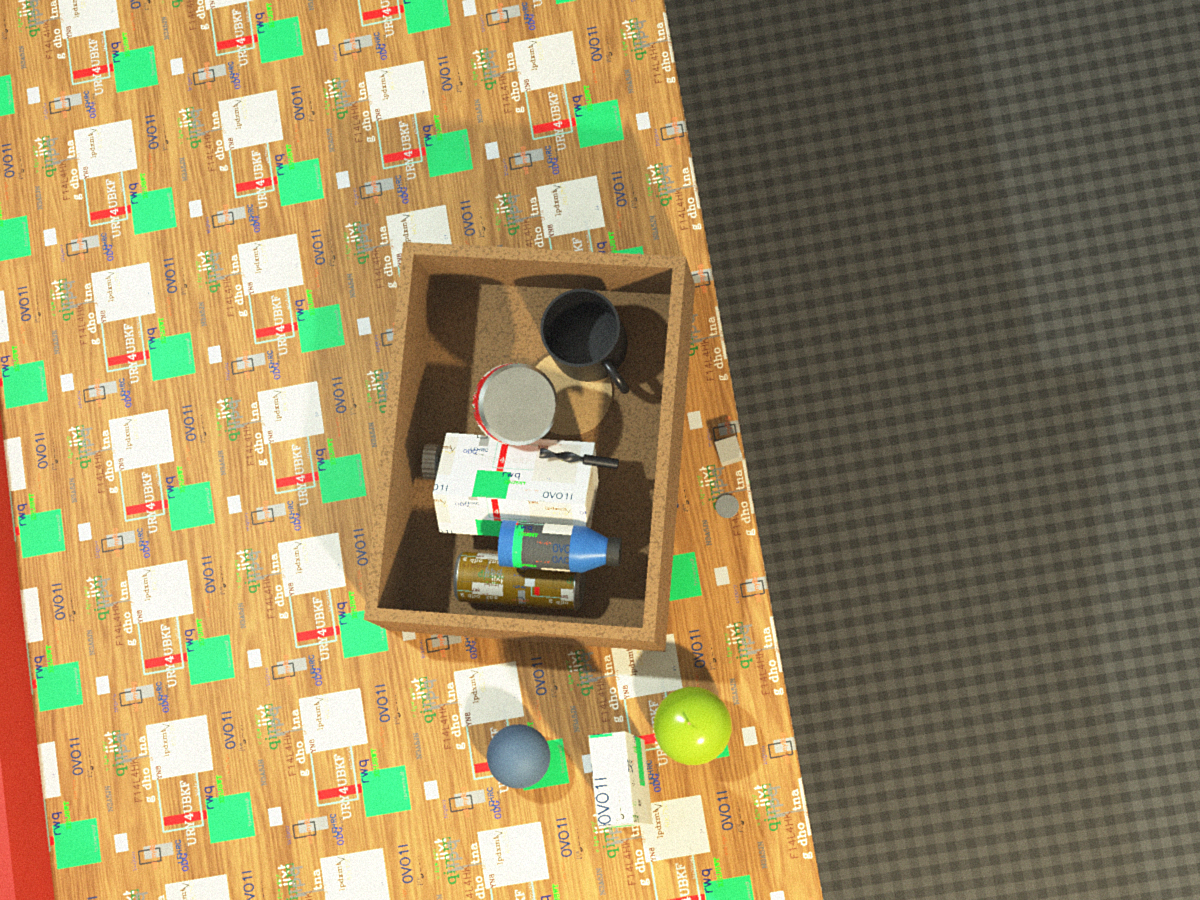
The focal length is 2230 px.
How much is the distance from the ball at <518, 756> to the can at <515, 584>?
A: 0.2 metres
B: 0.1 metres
A: 0.2 metres
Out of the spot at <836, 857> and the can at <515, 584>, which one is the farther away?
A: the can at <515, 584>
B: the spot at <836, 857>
B: the spot at <836, 857>
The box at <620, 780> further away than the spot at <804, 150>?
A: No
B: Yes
A: No
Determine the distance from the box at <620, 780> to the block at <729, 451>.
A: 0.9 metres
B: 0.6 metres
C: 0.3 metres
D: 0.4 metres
D: 0.4 metres
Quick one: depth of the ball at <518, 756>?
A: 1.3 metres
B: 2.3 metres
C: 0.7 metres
B: 2.3 metres
